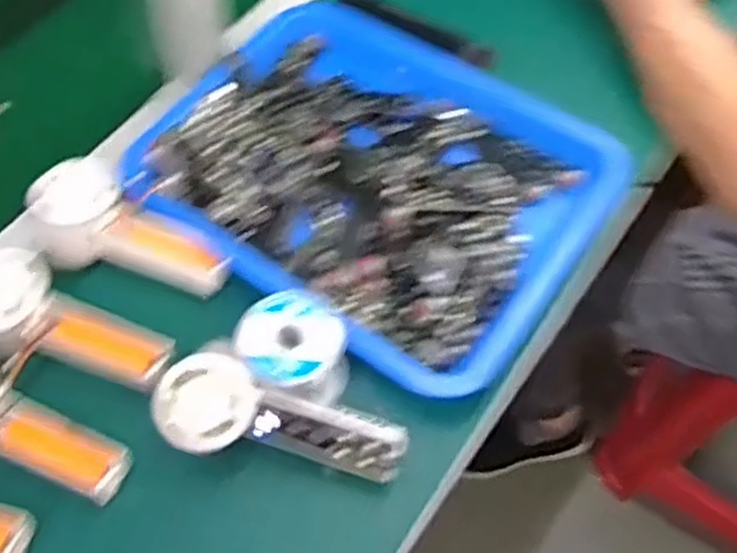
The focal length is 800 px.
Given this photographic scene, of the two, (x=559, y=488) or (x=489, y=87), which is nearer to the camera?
(x=489, y=87)

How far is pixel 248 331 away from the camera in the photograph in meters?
0.515

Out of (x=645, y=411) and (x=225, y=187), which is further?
(x=645, y=411)

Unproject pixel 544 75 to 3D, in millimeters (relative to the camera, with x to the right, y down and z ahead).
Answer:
(153, -176, 708)

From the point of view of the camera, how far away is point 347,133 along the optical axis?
656 mm

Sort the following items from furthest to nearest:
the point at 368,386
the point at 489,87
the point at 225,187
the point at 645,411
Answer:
the point at 645,411 → the point at 489,87 → the point at 225,187 → the point at 368,386

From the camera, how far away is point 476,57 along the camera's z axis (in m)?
0.722

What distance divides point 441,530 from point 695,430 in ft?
1.293

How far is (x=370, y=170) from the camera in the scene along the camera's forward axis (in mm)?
635

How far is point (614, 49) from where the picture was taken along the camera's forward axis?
709 mm

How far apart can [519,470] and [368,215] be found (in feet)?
2.597

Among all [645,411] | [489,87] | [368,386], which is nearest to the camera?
[368,386]

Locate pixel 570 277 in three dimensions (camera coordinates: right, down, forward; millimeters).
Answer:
(147, -1, 609)

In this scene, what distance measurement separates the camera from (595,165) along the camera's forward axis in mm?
640

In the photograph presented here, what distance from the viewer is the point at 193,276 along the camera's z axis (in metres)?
0.581

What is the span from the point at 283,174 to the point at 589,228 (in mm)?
236

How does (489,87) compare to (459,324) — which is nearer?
(459,324)

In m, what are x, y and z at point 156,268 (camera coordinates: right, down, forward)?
(-0.157, -0.005, 0.579)

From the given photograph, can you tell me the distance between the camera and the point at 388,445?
513 mm

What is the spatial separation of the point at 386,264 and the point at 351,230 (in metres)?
0.044

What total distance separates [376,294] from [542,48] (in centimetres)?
30.0

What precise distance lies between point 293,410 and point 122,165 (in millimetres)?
249

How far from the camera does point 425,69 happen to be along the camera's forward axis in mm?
710
